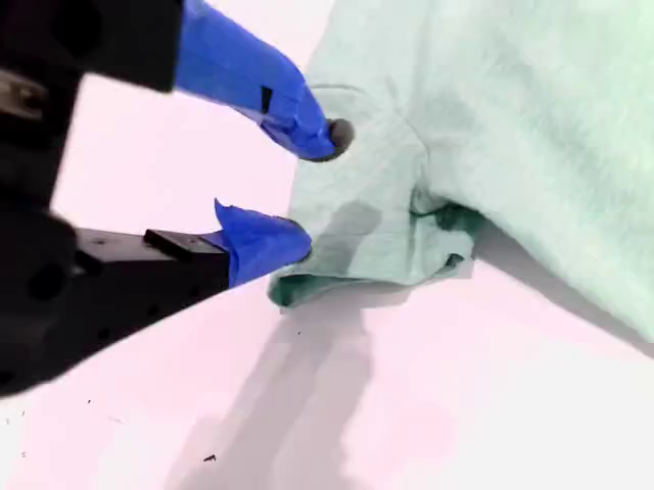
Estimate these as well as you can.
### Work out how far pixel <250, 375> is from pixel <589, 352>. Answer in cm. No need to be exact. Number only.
13

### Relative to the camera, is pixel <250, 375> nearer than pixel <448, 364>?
No

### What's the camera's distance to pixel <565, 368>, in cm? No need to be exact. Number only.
12

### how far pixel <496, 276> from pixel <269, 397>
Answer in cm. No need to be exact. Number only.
10

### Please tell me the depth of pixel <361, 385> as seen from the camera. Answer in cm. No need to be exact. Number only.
15

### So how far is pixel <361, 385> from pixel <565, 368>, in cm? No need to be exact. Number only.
7

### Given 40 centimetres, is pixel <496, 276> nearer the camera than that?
Yes

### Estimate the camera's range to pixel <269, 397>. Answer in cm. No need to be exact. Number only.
17

